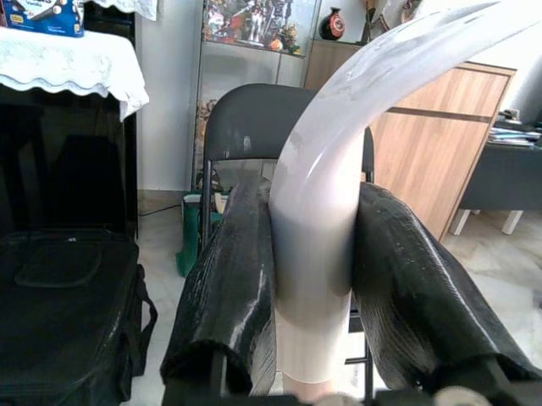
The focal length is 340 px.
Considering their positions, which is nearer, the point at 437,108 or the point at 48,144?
the point at 48,144

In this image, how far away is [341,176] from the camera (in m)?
0.067

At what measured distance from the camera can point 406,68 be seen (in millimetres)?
60

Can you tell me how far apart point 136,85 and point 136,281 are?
1.627 ft

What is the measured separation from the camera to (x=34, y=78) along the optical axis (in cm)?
74.2

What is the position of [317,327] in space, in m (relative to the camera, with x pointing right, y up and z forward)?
(0.012, -0.034, 0.089)

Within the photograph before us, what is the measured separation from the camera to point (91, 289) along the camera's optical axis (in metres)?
0.819

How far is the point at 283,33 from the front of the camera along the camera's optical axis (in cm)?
121.4

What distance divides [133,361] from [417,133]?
3.662 feet

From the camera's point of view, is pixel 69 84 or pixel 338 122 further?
pixel 69 84

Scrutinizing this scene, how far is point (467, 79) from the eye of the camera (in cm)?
114.4

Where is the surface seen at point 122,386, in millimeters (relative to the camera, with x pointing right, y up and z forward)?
(-348, -437, 785)

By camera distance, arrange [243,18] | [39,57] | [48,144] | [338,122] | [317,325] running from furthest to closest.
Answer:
1. [243,18]
2. [48,144]
3. [39,57]
4. [317,325]
5. [338,122]

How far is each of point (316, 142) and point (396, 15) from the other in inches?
58.94

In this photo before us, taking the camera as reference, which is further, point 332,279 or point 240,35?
point 240,35

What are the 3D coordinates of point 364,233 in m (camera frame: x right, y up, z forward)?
(0.020, -0.008, 0.075)

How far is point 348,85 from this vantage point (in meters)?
0.063

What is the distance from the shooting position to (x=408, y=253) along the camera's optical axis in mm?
63

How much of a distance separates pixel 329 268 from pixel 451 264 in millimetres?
25

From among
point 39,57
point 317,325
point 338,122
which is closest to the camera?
point 338,122

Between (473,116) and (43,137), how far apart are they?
138.1 cm

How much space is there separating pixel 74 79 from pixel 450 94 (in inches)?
44.13

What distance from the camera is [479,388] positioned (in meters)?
0.063
